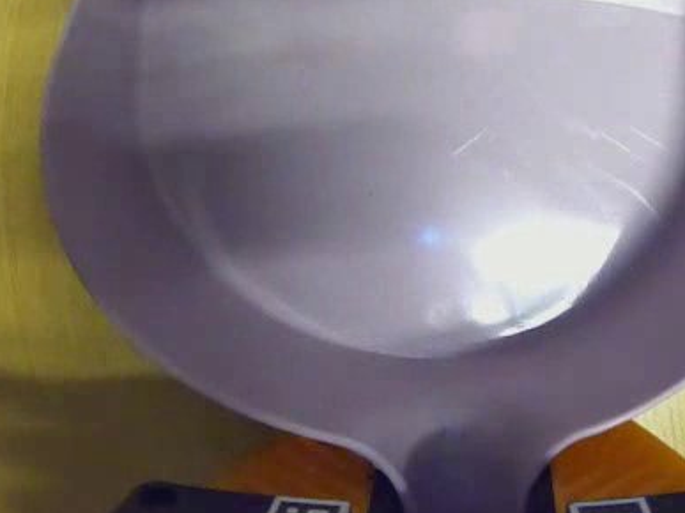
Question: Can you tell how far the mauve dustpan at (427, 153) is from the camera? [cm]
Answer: About 15.1 centimetres.

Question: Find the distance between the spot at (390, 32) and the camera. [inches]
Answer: About 5.9 inches.

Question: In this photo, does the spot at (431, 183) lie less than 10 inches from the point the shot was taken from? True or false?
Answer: True.

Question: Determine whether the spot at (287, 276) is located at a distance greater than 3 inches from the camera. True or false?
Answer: True.

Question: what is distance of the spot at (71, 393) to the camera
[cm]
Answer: About 16.0 centimetres.

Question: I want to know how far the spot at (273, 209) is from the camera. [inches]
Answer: About 6.1 inches.

